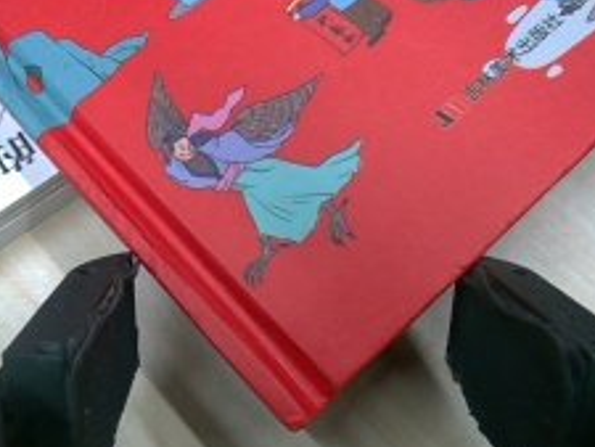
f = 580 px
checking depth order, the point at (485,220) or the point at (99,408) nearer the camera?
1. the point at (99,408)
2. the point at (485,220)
1
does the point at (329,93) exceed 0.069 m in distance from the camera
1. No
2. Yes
2
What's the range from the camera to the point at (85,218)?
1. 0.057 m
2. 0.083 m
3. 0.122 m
3
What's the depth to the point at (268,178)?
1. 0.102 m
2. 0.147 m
1
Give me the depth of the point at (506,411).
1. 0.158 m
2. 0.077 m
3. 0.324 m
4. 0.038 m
2
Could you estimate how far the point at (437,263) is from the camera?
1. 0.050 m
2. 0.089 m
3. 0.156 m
2
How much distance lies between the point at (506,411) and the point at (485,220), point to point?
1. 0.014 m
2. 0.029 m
2
